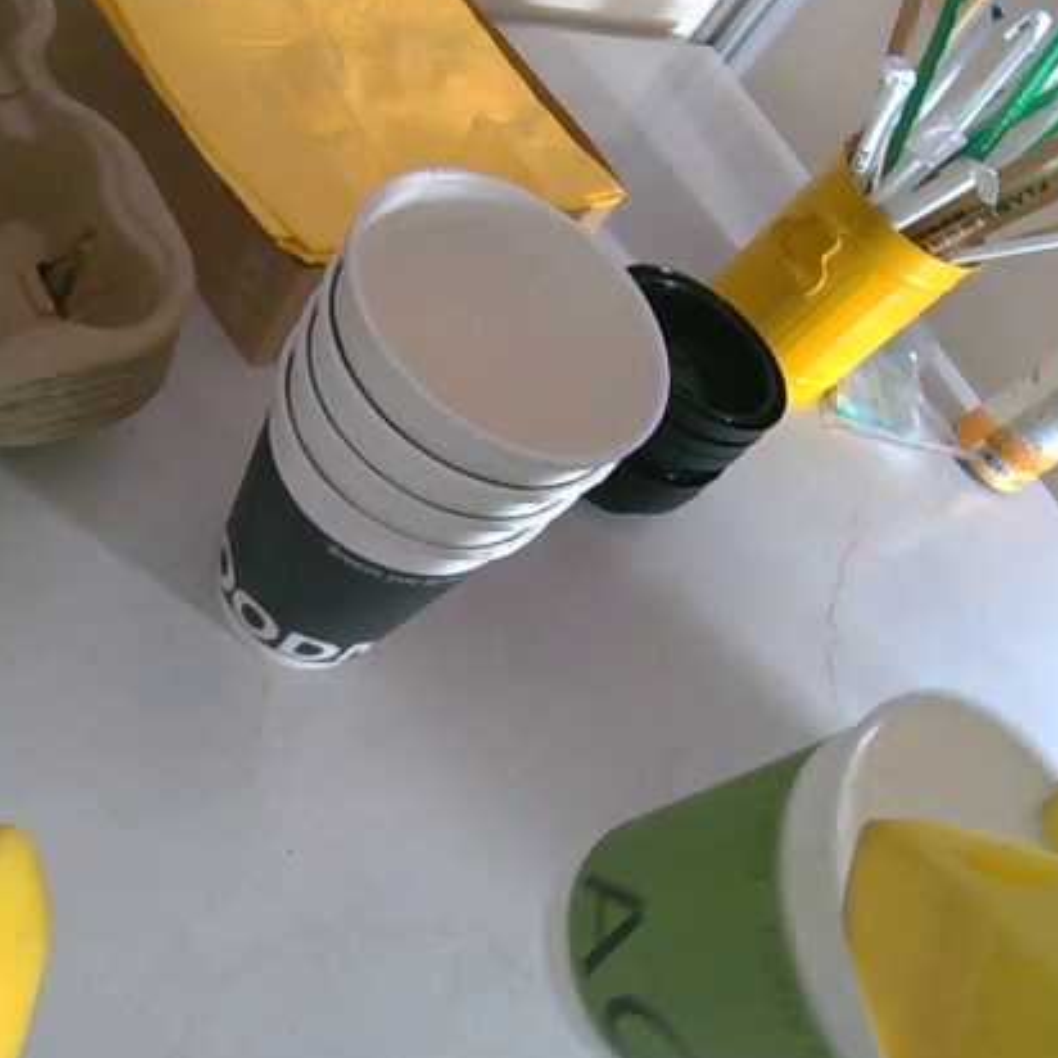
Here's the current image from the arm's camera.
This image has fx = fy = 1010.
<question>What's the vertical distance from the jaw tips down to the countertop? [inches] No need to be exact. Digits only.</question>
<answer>9</answer>
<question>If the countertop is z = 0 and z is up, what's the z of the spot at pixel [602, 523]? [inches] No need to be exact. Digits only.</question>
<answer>0</answer>
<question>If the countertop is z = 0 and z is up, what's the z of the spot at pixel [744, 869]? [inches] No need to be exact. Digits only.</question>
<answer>6</answer>
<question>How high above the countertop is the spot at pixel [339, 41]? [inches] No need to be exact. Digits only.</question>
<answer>2</answer>
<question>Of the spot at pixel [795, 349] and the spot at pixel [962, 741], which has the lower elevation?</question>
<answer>spot at pixel [795, 349]</answer>
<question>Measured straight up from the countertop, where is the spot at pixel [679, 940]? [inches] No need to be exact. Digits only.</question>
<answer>5</answer>
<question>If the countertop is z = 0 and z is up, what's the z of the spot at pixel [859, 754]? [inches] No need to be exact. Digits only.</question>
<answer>7</answer>
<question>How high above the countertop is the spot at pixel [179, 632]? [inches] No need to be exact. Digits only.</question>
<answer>0</answer>
